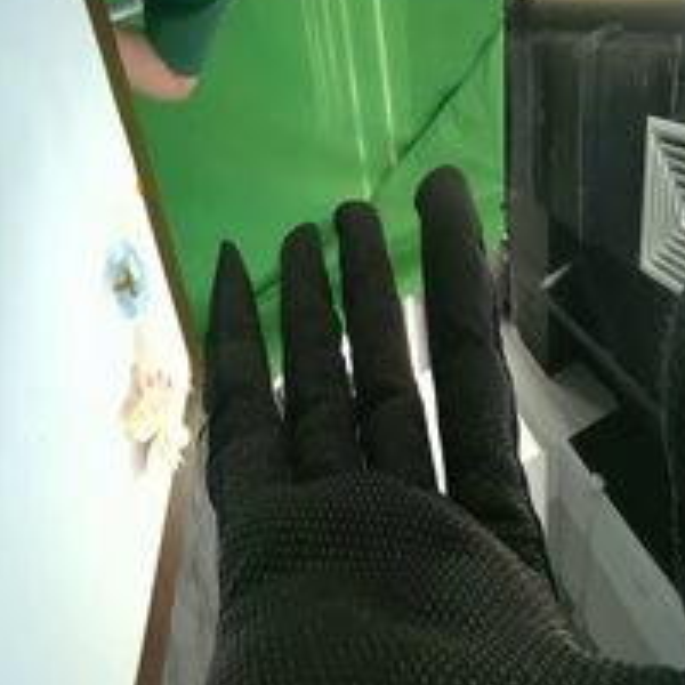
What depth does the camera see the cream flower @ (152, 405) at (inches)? ~13.3 inches
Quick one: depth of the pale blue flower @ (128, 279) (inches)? ~14.1 inches
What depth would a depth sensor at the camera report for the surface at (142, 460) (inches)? ~13.3 inches
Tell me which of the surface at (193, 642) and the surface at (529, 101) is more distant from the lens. The surface at (529, 101)
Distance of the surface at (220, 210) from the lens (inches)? ~51.0 inches
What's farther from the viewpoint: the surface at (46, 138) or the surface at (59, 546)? The surface at (46, 138)
